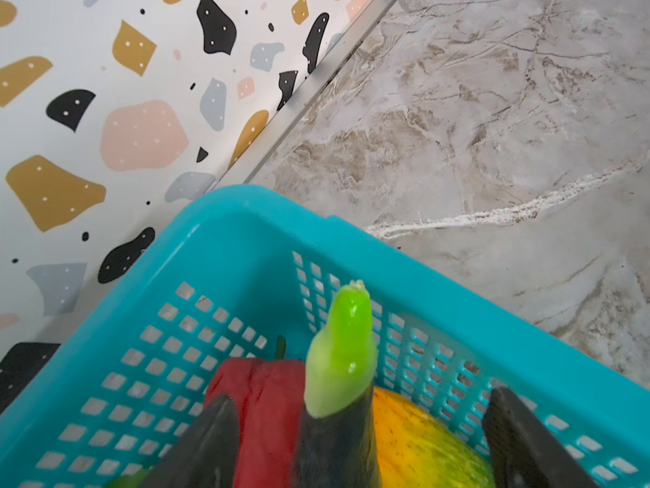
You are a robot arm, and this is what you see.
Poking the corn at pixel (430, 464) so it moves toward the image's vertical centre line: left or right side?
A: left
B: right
B

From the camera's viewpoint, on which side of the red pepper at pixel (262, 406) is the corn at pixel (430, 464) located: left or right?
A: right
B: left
A

